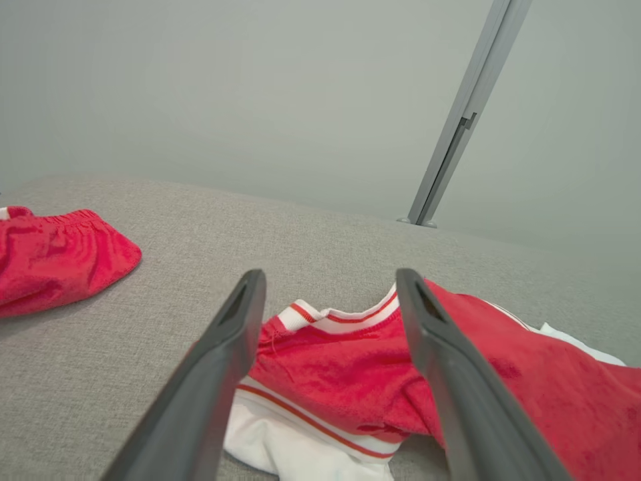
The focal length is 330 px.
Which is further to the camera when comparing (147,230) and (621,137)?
(621,137)

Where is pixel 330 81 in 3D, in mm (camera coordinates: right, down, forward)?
(20, -306, 638)

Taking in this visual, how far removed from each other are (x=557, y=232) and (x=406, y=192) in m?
0.435

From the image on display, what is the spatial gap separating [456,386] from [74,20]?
800mm

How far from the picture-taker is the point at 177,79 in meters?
0.634

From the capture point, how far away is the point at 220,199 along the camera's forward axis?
0.450 meters

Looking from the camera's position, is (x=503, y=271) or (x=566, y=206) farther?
(x=566, y=206)

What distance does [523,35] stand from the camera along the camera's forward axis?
23.54 inches

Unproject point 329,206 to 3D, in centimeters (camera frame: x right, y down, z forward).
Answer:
(2.2, -8.2, 78.5)

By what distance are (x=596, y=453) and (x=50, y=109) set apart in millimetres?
927

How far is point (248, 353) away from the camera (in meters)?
0.084

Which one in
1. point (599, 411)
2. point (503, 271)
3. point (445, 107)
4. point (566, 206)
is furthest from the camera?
point (566, 206)

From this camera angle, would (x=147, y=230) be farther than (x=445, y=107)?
No

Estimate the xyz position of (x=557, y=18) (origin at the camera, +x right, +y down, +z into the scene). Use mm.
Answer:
(440, -414, 579)

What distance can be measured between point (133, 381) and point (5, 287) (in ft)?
0.331

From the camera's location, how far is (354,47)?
607 mm

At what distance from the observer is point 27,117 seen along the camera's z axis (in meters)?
0.668

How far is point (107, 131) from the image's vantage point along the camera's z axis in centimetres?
68.5

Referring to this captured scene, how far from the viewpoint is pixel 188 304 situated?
0.270 m

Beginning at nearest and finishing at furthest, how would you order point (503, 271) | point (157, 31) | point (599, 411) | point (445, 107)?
point (599, 411)
point (503, 271)
point (157, 31)
point (445, 107)

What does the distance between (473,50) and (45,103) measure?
832 mm

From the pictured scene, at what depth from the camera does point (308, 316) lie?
0.181 metres

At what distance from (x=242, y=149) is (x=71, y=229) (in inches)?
18.84
